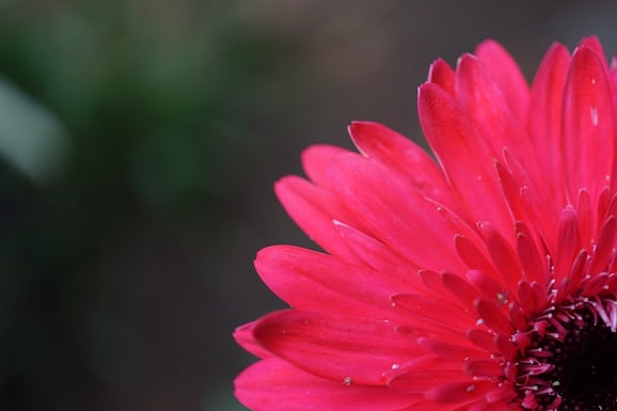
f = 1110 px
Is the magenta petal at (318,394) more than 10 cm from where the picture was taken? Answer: Yes.
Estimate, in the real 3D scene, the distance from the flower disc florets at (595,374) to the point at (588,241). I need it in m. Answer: 0.02 m.
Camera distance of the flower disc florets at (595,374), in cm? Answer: 15 cm.
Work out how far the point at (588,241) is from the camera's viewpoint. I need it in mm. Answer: 148 mm.
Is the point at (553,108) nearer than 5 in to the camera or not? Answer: No.
